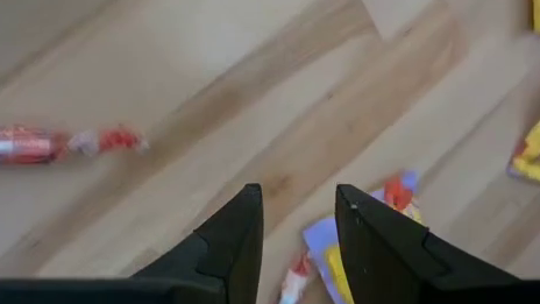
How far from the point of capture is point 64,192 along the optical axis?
0.172 m

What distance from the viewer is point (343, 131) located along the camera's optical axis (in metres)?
0.216

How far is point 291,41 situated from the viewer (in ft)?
0.628

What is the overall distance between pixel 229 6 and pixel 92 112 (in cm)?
8.0

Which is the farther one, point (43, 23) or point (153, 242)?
point (153, 242)

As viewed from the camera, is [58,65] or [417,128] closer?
[58,65]

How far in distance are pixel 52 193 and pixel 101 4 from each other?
0.088m

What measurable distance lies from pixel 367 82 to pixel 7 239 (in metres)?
0.195

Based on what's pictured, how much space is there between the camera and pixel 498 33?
238 mm

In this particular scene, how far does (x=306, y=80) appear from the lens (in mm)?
200

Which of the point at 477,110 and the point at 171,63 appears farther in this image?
the point at 477,110

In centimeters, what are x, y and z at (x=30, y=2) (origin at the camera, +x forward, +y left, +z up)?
(14.9, 9.7, 6.1)

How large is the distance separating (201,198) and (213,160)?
0.069ft

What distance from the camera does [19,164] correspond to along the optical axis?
16.2 centimetres

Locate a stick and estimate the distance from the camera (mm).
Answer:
(7, 145), 156 mm

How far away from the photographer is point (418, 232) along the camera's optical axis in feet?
0.249

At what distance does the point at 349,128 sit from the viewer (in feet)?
0.712

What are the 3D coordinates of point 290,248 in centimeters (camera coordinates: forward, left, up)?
(22.3, -1.2, -5.6)
